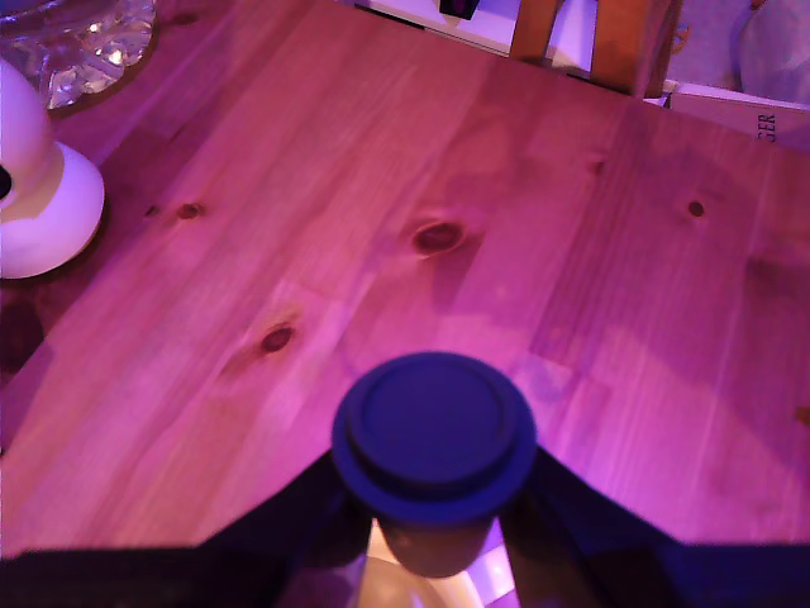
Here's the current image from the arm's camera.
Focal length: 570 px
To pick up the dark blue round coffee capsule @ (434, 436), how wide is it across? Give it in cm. 3.1 cm.
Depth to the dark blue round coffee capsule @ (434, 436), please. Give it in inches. 3.3 in.
